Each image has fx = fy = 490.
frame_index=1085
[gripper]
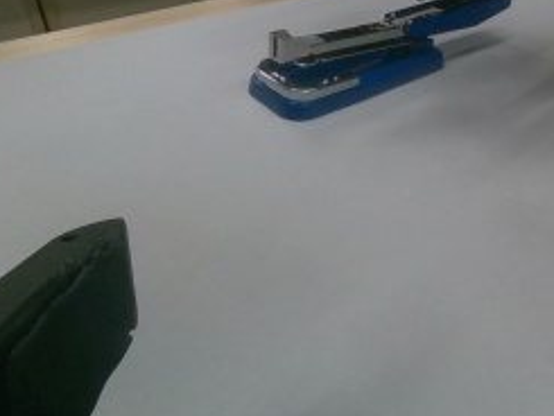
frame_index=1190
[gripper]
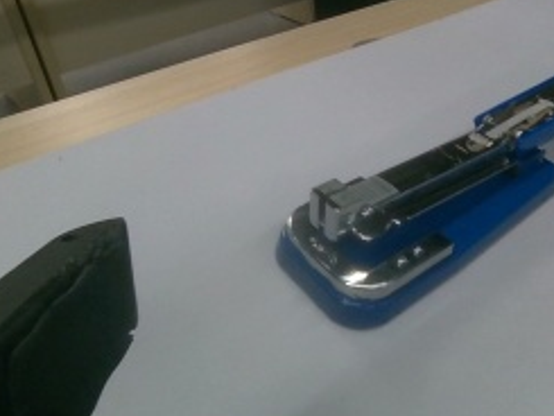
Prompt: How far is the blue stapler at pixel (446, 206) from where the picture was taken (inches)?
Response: 7.5

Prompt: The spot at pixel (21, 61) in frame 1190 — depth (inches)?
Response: 49.6

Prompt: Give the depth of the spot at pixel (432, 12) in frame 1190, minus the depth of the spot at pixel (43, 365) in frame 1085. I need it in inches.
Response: 15.6

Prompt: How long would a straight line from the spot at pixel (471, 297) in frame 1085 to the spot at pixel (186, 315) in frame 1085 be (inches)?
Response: 4.2

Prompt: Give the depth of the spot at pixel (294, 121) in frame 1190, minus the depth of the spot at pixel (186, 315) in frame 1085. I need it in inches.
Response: 4.0

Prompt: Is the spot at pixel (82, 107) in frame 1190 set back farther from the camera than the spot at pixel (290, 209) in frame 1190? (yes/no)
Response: Yes.

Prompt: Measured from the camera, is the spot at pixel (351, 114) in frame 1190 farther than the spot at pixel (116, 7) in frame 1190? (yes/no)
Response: No.

